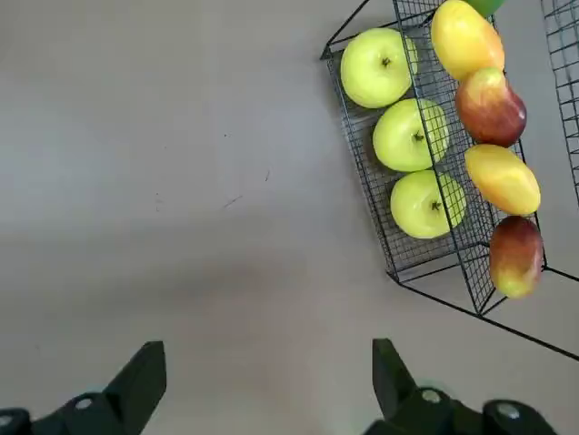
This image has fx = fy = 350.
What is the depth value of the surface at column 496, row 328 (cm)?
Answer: It's roughly 64.9 centimetres from the lens.
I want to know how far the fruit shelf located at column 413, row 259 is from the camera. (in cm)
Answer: It's 62.1 centimetres away.
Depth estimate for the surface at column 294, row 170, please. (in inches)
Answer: It's roughly 23.7 inches from the lens.
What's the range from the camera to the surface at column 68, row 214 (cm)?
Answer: About 60.1 centimetres from the camera.
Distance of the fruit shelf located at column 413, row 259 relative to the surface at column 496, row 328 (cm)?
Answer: I'd say 21.6 centimetres.
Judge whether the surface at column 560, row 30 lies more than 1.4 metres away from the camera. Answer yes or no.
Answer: No
